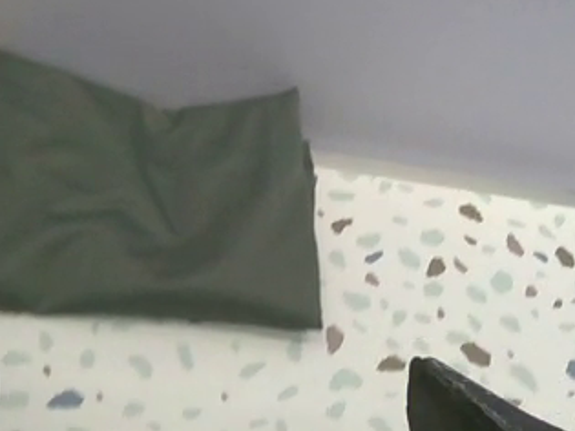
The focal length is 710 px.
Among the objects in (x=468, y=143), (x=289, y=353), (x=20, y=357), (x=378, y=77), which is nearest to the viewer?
(x=20, y=357)

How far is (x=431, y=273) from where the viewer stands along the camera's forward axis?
1.683 ft

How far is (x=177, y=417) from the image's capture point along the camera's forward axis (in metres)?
0.399

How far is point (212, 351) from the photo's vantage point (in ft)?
1.413

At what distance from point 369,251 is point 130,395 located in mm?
202

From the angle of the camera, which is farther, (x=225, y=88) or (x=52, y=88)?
(x=225, y=88)

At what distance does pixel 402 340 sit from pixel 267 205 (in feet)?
0.412

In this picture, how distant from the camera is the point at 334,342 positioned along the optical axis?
0.455 metres

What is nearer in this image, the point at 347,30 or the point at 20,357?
the point at 20,357

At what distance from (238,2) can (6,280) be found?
241 millimetres

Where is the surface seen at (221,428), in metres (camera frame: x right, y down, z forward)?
(-0.038, 0.122, 0.400)

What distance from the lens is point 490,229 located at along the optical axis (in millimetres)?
555

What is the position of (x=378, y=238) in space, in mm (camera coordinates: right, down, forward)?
(65, 17, 523)

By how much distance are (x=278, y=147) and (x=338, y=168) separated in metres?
0.072

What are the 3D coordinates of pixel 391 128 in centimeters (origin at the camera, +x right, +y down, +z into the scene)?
(8.1, -6.8, 57.4)

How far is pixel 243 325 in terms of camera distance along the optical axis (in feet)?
1.469

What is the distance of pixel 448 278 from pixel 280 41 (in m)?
0.207

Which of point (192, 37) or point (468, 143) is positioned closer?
point (192, 37)

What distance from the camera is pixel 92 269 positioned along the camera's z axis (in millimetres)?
420

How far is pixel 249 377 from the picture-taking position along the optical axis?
425 mm

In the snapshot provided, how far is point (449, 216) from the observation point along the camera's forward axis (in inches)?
21.79

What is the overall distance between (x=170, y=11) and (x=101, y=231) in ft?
0.546

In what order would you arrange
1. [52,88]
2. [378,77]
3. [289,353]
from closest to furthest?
[289,353] → [52,88] → [378,77]
